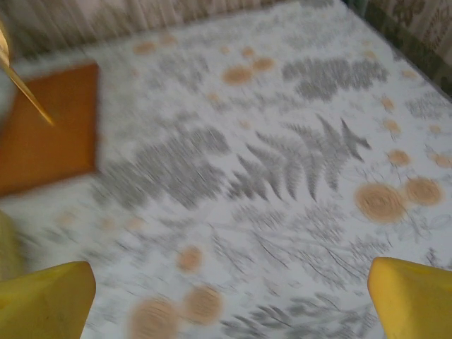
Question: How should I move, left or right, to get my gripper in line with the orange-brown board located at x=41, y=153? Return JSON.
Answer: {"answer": "left"}

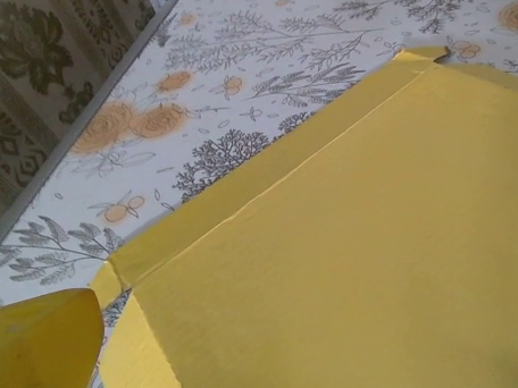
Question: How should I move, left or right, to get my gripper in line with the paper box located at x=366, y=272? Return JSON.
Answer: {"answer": "right"}

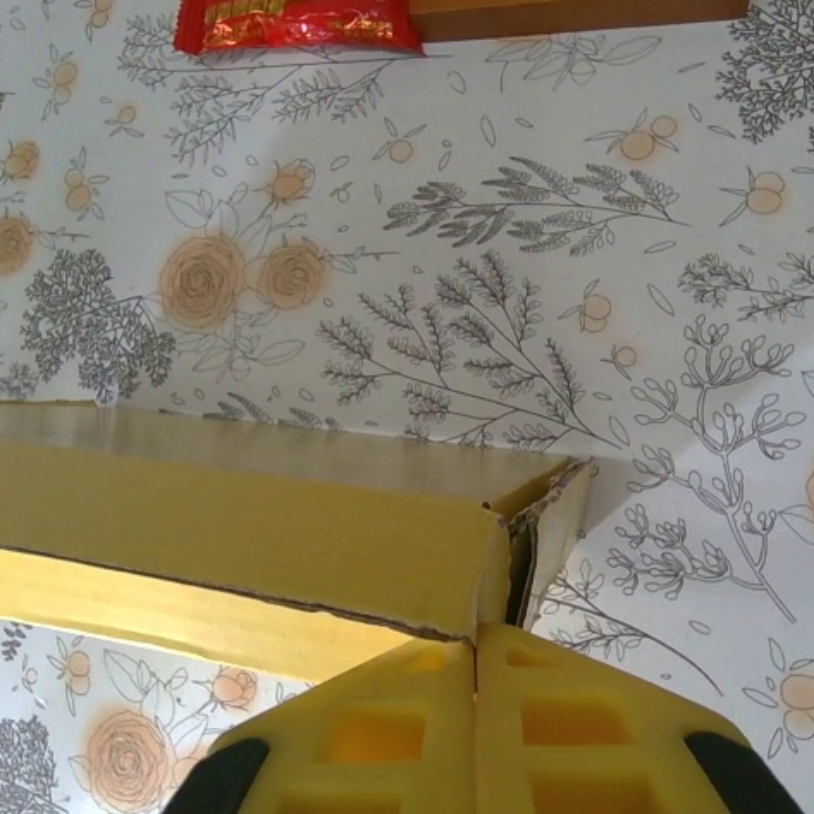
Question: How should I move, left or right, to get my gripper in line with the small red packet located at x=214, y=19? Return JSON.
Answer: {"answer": "left"}

